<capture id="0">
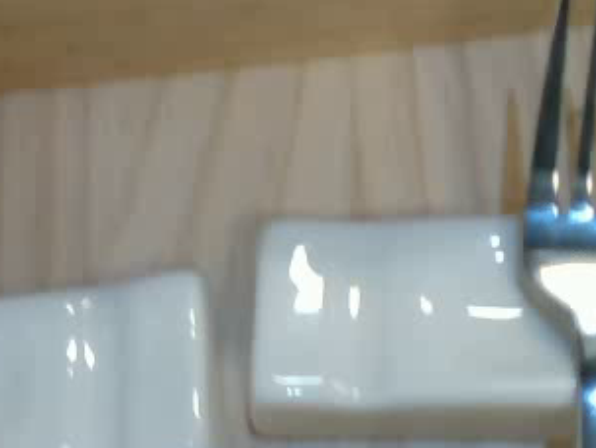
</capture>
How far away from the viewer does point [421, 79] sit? 0.270 m
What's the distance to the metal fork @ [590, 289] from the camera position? 0.222 m
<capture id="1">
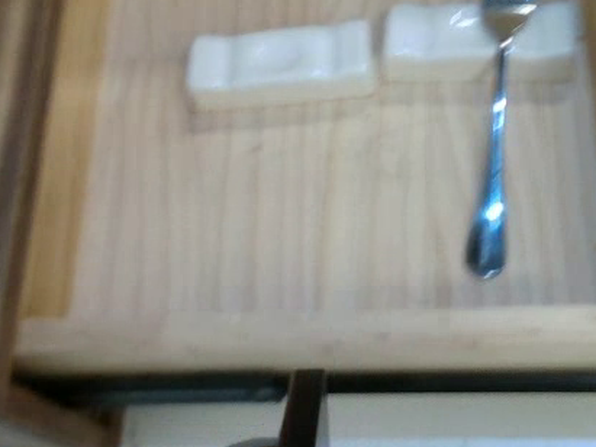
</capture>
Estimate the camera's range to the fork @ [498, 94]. 0.473 m
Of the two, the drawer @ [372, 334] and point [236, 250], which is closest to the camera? The drawer @ [372, 334]
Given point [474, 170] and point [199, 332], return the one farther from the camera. Point [474, 170]
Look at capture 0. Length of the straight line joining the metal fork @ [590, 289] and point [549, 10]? 0.069 m
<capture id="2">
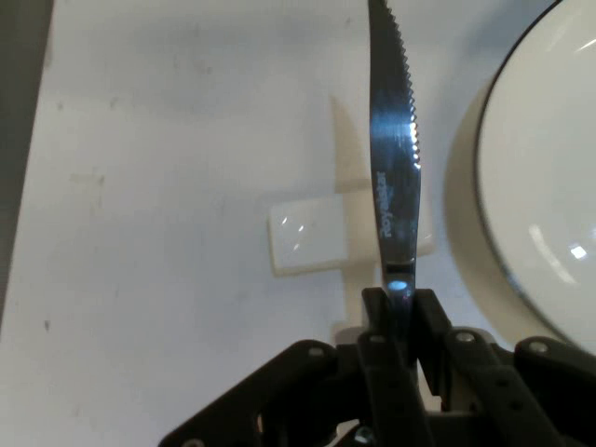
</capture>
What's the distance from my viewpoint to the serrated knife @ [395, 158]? 0.164 m
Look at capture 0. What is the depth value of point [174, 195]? 0.268 m
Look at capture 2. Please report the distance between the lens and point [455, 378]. 0.125 m
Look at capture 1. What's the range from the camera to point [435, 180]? 0.467 m
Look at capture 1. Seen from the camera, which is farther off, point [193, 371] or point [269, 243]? Point [269, 243]
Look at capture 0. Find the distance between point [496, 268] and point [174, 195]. 0.077 m
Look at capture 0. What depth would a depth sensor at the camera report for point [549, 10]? 0.261 m
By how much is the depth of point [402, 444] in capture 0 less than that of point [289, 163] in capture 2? 0.043 m
